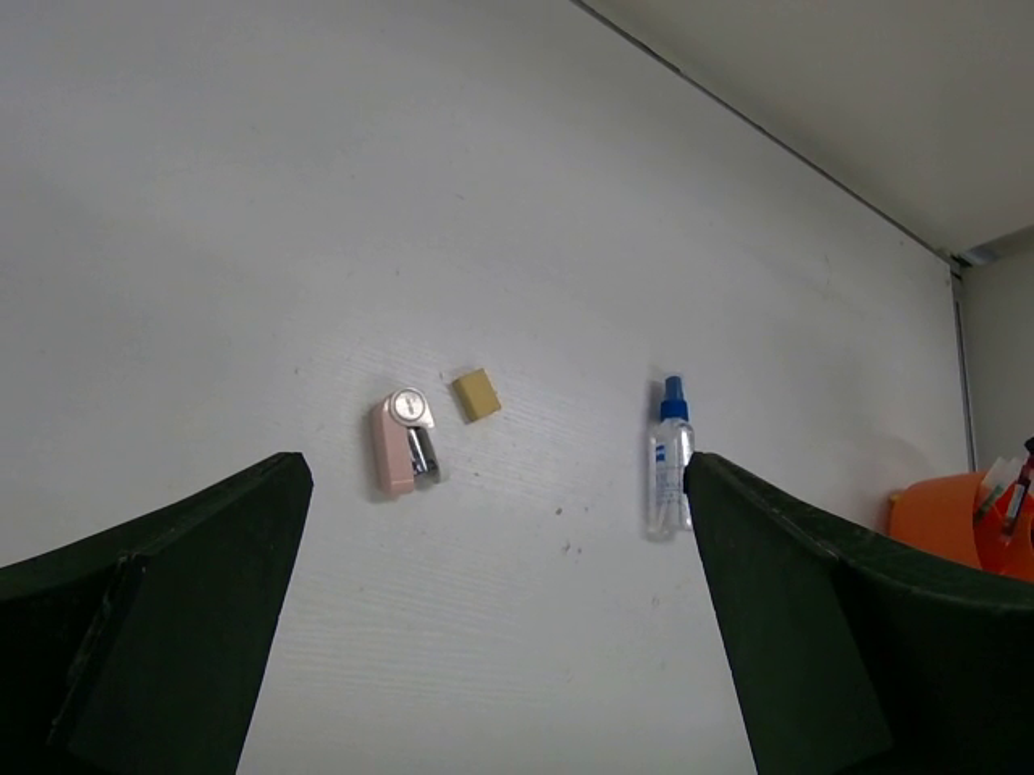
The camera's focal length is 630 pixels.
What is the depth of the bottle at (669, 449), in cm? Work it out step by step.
Physical size ≈ 13.2 cm
Edges: (668, 537), (671, 375)
Apparent size = √((671 - 668)² + (537 - 375)²) = 162 px
Depth = focal length × physical size / apparent size = 630 × 13.2 / 162 = 51.3 cm
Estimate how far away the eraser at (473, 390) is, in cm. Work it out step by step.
Physical size ≈ 3.3 cm
Edges: (465, 374), (486, 415)
Apparent size = √((486 - 465)² + (415 - 374)²) = 46 px
Depth = focal length × physical size / apparent size = 630 × 3.3 / 46 = 45.2 cm
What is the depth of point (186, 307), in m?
0.37
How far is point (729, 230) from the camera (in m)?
0.64
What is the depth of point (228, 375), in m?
0.37
